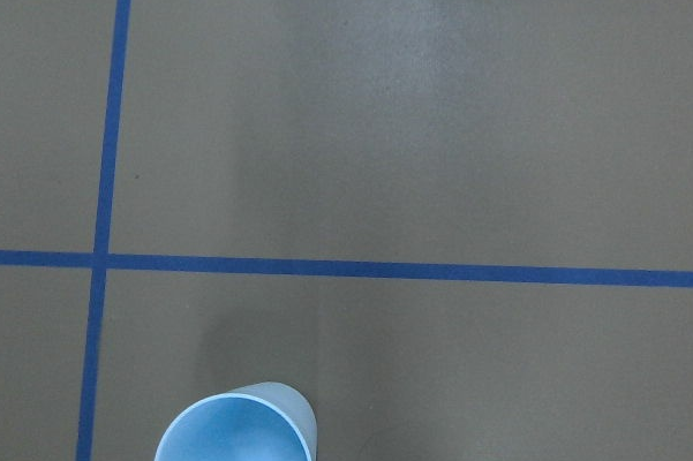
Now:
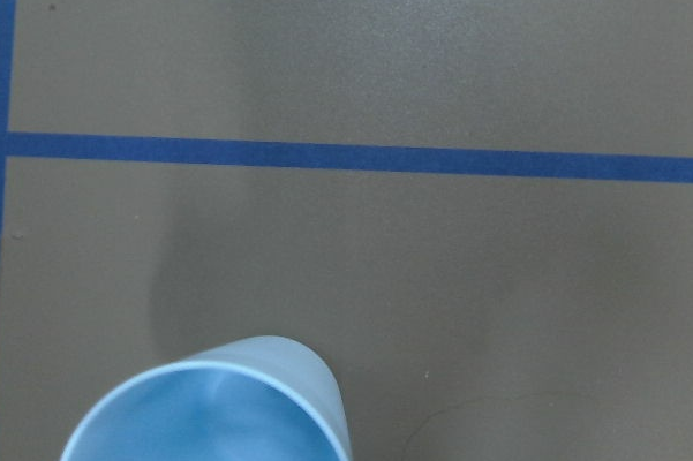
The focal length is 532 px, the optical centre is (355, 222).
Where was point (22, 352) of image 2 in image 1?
[114, 394]
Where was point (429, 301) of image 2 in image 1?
[372, 359]
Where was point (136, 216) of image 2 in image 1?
[188, 306]
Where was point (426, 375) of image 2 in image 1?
[370, 407]
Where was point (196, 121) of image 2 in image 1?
[225, 246]
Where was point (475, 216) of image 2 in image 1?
[400, 304]
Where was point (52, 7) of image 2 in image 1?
[137, 176]
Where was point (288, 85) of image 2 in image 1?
[283, 223]
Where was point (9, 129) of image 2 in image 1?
[109, 252]
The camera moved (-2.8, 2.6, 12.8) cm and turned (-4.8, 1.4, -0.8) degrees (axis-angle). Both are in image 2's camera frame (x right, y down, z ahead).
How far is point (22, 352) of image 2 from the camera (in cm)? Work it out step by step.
Same point in image 1: (114, 394)
Lens distortion: small
Without the rotation = (114, 394) rotated by (4.8, -1.4, 0.8) degrees = (102, 344)
Parallax in x = 102 - 22 = 80 px
Pixels from centre = 102 - 355 = -253 px
Depth = (focal length × move right - pixels from centre × move ahead) / parallax = (532 × (-2.8) - (-253) × 12.8) / 80 = (-1489.6 - (-3238.4)) / 80 = 1748.8 / 80 = 21.9 cm
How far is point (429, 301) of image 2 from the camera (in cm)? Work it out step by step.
Same point in image 1: (372, 359)
Lens distortion: small
Without the rotation = (372, 359) rotated by (4.8, -1.4, 0.8) degrees = (357, 312)
Parallax in x = 357 - 429 = -72 px
Pixels from centre = 357 - 355 = 2 px
Depth = (focal length × move right - pixels from centre × move ahead) / parallax = (532 × (-2.8) - 2 × 12.8) / (-72) = (-1489.6 - 25.6) / (-72) = -1515.2 / (-72) = 21.0 cm
